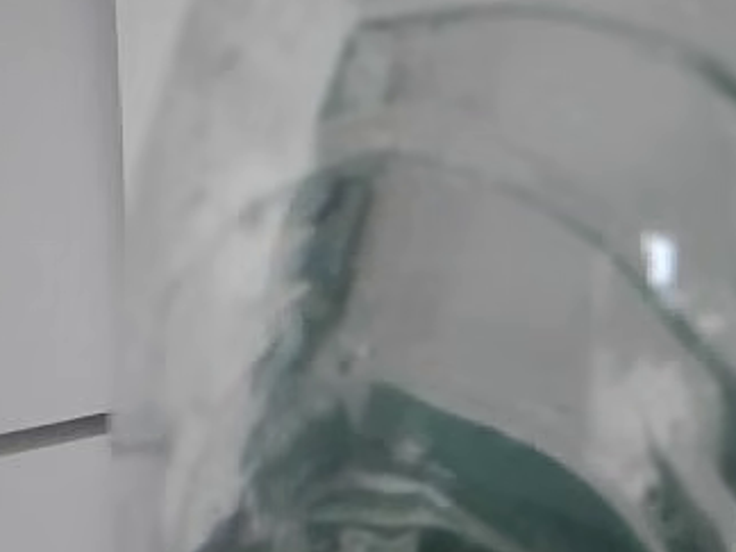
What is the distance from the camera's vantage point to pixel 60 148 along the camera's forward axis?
1.373 ft

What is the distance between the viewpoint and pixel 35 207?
0.41 metres

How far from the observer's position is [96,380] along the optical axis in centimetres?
43.6

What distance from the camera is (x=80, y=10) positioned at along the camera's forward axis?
418 millimetres

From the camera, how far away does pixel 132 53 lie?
0.43 metres

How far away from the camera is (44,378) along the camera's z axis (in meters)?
0.42

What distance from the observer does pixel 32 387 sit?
420 mm

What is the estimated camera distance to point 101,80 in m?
0.42

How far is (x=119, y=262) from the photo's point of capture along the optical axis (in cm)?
43.6

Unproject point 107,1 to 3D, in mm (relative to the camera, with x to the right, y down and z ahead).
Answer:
(-95, -101, 424)
